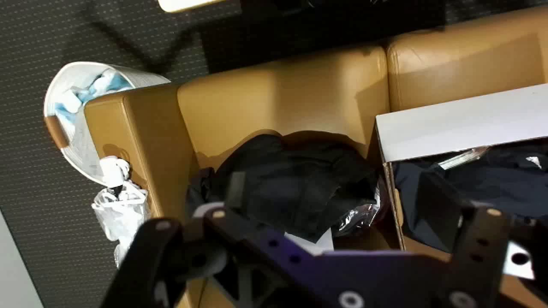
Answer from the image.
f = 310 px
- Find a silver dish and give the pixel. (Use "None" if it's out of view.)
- None
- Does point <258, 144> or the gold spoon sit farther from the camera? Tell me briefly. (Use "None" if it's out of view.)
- None
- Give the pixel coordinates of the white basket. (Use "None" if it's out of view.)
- <55, 93>
